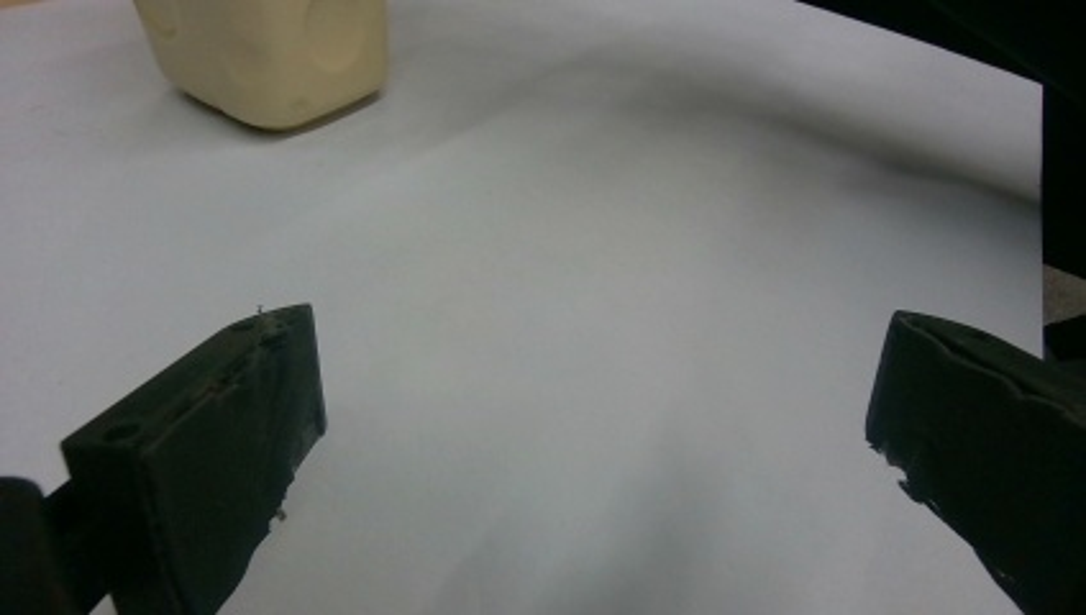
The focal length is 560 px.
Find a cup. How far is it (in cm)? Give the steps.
Pixel: (275, 60)
Edges: (160, 65), (388, 65)
Span in the image = 388 - 160 = 228 px
Real span ~ 9.7 cm
Distance = focal length * real span / span in the image = 560 * 9.7 / 228 = 23.8 cm
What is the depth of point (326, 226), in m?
0.21
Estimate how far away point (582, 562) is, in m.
0.14
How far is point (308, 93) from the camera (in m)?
0.23
